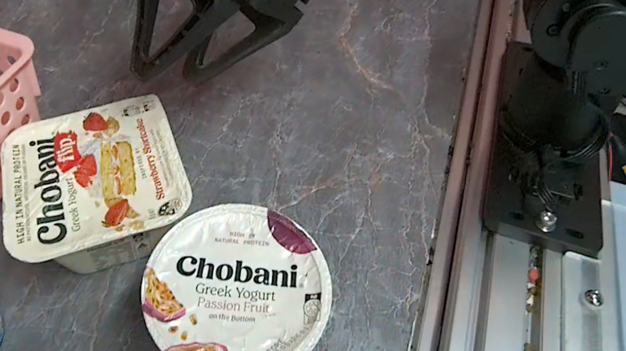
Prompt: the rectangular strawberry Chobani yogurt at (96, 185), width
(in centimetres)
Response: Close to 10.9 centimetres.

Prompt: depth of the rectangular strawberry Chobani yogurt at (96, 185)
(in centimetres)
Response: The depth is 33.7 centimetres.

